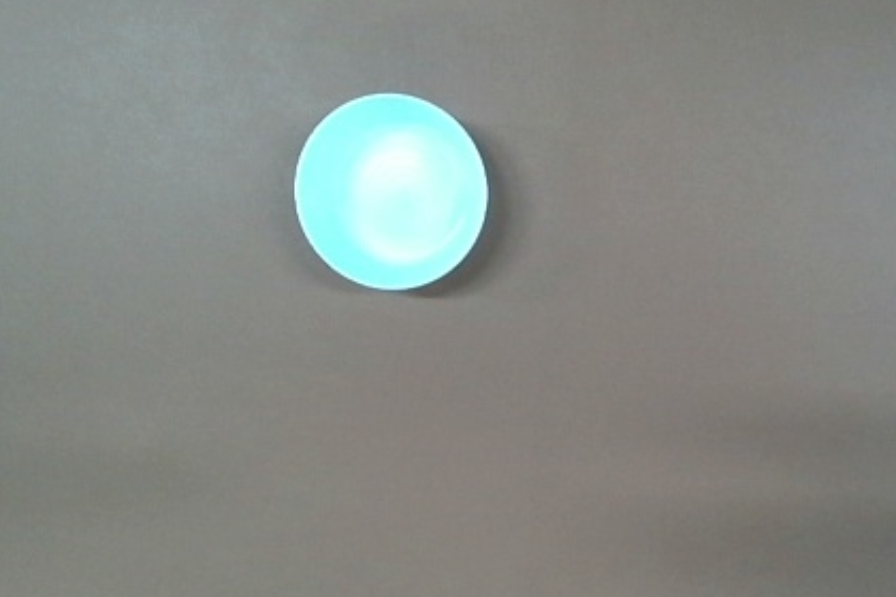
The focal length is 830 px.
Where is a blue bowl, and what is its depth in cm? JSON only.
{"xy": [391, 192], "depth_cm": 54.4}
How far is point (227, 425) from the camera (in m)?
0.576
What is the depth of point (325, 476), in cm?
58.1
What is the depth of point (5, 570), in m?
0.592
